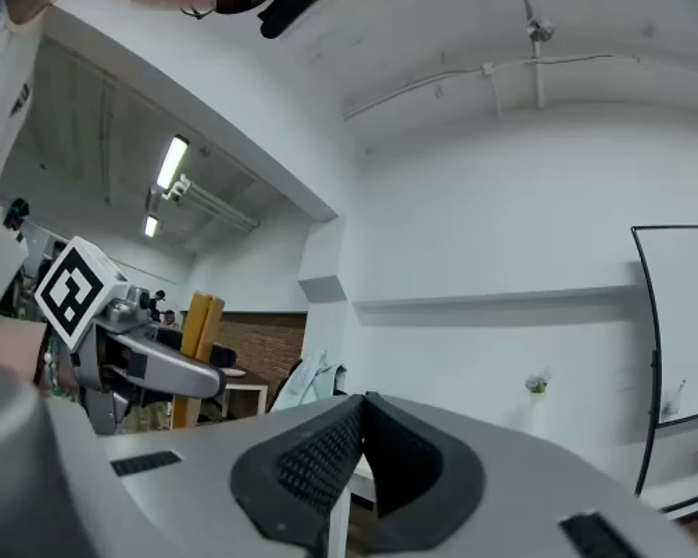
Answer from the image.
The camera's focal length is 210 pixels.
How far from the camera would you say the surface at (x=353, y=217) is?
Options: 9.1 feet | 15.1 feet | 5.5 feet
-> 5.5 feet
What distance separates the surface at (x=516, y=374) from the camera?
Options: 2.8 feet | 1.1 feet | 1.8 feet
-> 2.8 feet
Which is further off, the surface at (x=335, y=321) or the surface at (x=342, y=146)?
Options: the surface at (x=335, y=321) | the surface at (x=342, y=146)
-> the surface at (x=342, y=146)
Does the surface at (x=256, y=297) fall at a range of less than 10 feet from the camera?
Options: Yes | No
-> Yes
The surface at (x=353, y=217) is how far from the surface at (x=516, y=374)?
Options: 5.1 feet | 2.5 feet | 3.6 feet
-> 5.1 feet
